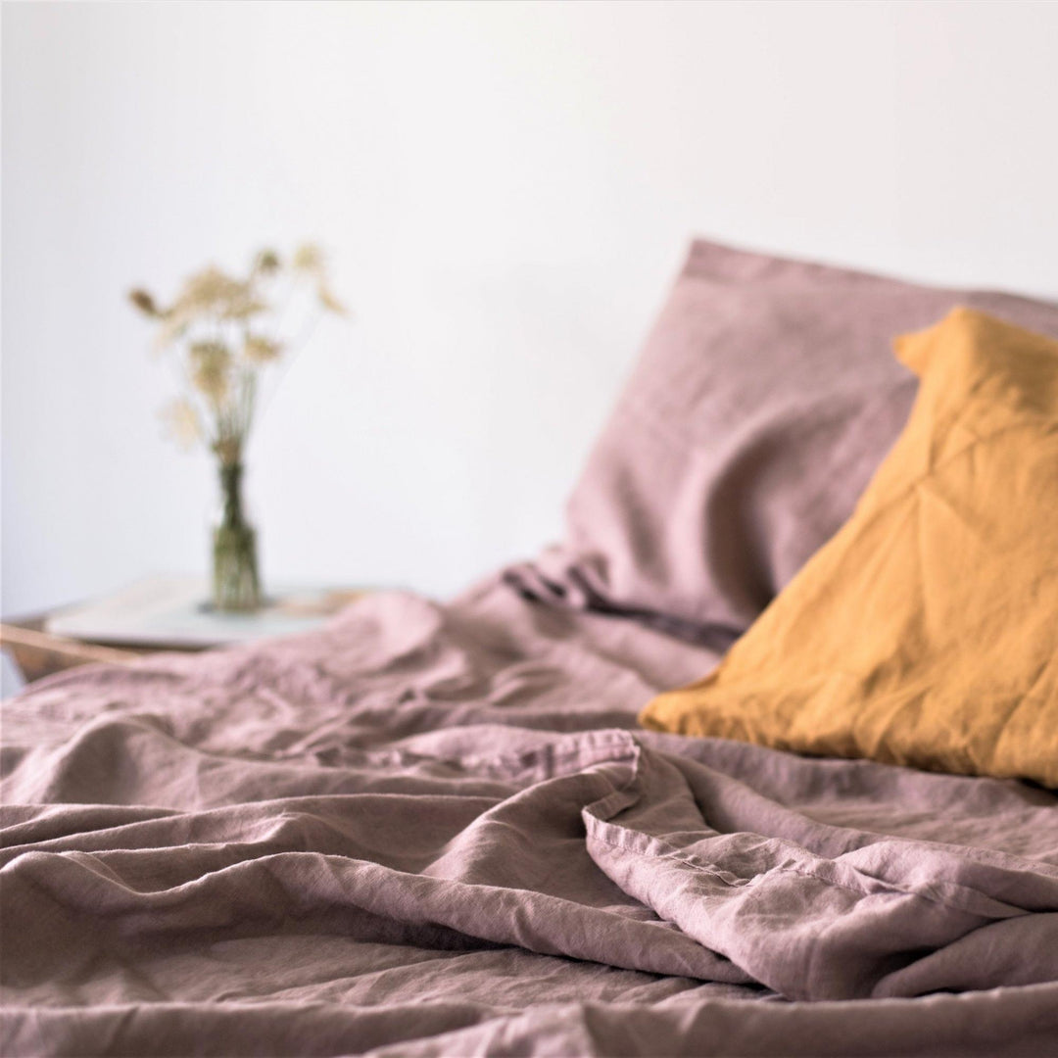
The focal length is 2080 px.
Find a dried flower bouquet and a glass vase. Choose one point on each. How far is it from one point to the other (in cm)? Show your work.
Dried flower bouquet: at (230, 378), depth ≈ 234.3 cm
Glass vase: at (234, 550), depth ≈ 233.3 cm
Offset across the image ≈ 19.3 cm
Depth offset = 234.3 - 233.3 = 1.0 cm
Straight-line distance = √(offset across the image² + depth offset²) = √(19.3² + 1.0²) = 19.3 cm
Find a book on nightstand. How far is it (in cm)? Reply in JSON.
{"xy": [190, 615], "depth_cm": 231.5}
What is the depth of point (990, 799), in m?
1.600
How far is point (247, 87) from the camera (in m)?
2.588
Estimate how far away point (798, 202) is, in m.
2.287
